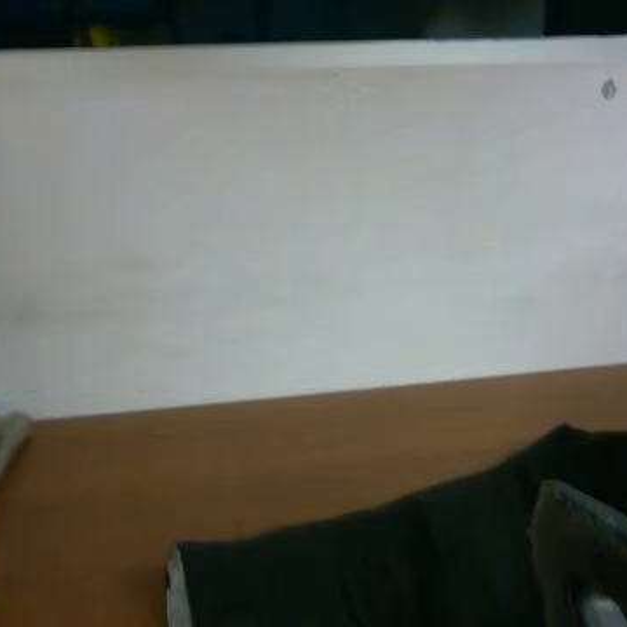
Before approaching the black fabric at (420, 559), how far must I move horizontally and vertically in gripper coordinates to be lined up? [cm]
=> right 11.3 cm / down 26.1 cm
